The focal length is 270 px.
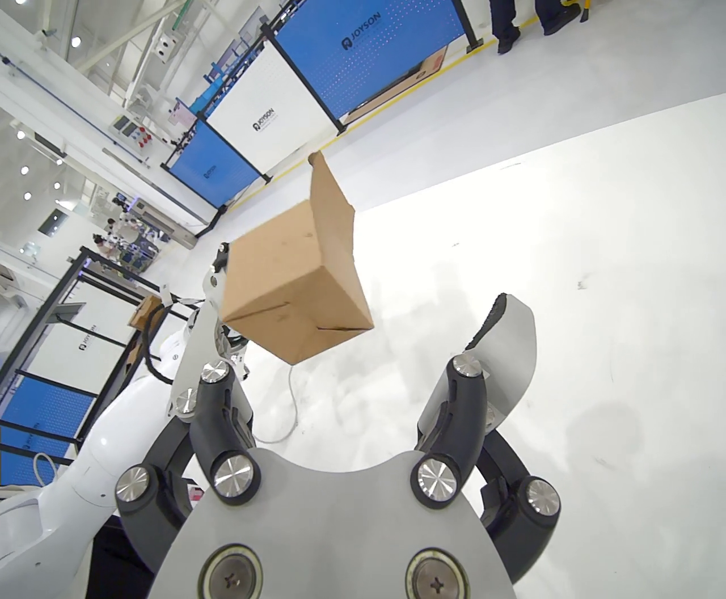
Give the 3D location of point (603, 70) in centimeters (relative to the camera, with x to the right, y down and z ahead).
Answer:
(127.2, -109.2, 116.4)

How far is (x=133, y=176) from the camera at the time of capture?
10.203 ft

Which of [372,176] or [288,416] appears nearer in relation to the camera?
[288,416]

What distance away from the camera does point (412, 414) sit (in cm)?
30.8

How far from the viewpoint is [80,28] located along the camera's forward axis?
9.308ft

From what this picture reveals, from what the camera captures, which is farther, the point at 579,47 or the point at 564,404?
the point at 579,47

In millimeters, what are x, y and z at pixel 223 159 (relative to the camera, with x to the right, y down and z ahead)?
(-1502, -1604, 3265)

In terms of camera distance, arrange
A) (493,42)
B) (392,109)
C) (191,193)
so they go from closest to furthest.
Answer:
1. (493,42)
2. (392,109)
3. (191,193)

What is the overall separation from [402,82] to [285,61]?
110.4 cm

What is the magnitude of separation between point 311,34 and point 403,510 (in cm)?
315.2

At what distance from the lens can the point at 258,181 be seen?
3.559m

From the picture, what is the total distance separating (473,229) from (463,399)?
1.200ft

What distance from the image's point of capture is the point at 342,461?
334mm

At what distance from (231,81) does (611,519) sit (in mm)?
3574

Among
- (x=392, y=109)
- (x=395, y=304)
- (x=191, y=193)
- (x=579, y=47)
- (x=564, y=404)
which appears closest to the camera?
(x=564, y=404)

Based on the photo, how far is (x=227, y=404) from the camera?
2.91 inches

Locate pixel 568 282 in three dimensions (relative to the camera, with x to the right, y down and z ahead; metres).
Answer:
(0.229, -0.009, 0.268)

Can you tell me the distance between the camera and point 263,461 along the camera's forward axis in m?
0.061

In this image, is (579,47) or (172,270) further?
(172,270)

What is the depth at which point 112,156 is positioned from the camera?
2903 mm

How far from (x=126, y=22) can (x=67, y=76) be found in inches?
50.66

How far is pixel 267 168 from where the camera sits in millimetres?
3309

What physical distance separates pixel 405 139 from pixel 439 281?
2058 mm
